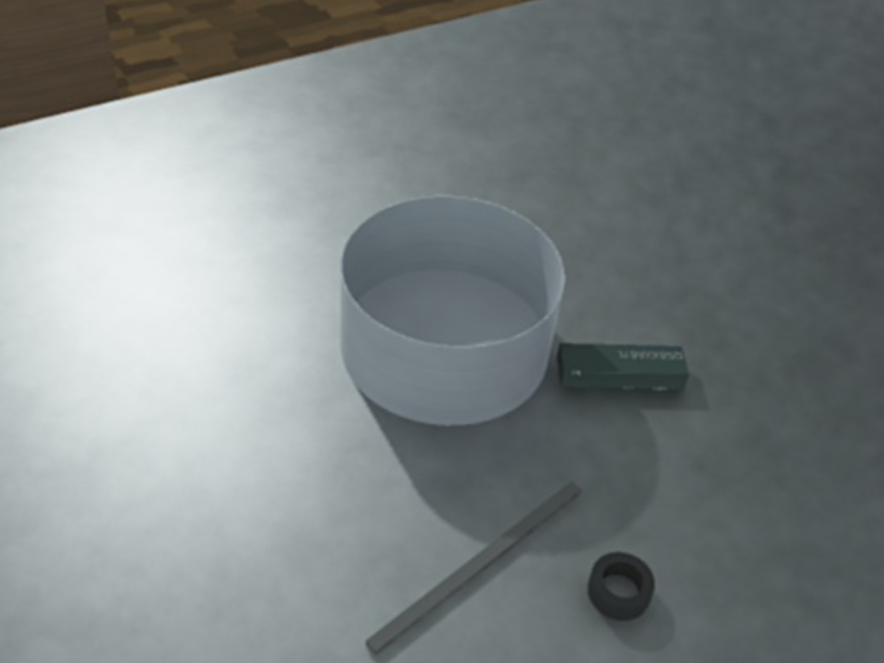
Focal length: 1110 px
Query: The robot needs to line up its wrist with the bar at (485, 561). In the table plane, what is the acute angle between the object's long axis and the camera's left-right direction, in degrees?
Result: 43°
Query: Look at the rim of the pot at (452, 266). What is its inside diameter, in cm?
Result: 19.8 centimeters
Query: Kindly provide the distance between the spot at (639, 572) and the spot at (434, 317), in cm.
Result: 32.9 centimeters
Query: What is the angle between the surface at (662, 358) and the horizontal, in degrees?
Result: 0°
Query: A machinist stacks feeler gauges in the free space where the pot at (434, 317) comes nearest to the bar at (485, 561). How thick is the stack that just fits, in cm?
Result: 9.4 centimeters
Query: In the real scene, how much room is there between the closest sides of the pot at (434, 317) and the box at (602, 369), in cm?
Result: 0.8 centimeters
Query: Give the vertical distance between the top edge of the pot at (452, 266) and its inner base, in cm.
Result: 9.5 centimeters
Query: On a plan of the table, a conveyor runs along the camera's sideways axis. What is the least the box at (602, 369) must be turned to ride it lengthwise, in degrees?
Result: 2°
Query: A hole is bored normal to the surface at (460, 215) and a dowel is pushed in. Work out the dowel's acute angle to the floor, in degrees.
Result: 0°
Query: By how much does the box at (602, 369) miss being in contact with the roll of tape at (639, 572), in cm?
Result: 19.1 centimeters
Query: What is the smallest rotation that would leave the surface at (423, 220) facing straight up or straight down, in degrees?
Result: 90°
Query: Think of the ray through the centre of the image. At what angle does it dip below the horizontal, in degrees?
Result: 45°
